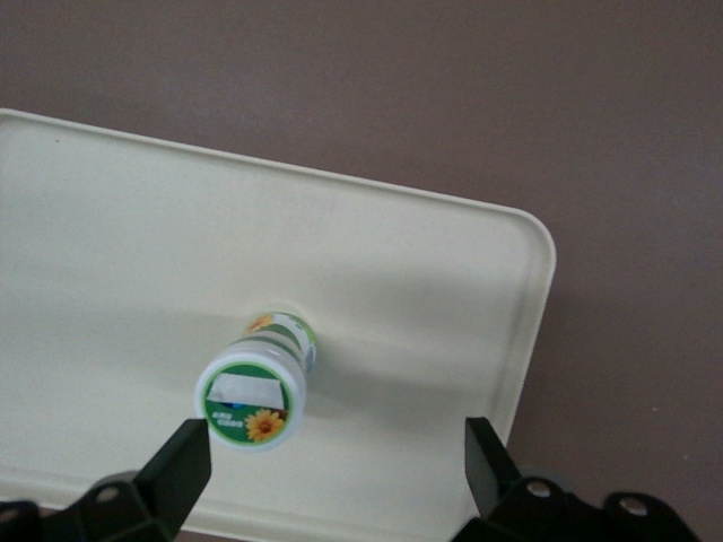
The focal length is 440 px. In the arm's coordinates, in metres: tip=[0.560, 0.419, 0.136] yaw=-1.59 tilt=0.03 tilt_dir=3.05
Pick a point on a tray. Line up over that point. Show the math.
Tray: pixel (144, 247)
Going straight down, the gripper lands at: (353, 318)
Offset right in the image ≈ -0.136 m
Offset up in the image ≈ 0.051 m
Image right, in the arm's axes = (cos(yaw), sin(yaw)) = (cos(-1.59), sin(-1.59)) = (-0.019, -1.000)
Image up, in the arm's axes = (-sin(yaw), cos(yaw)) = (1.000, -0.019)
Move = offset right · image right + offset up · image up = -0.136 · (-0.019, -1.000) + 0.051 · (1.000, -0.019) = (0.054, 0.135) m
New position = tip + move = (0.560, 0.419) + (0.054, 0.135) = (0.614, 0.554) m
Length of the move = √(0.054² + 0.135²) = 0.145 m
Lined up to begin with (within 0.02 m)? 0.145 ≥ 0.02, so no
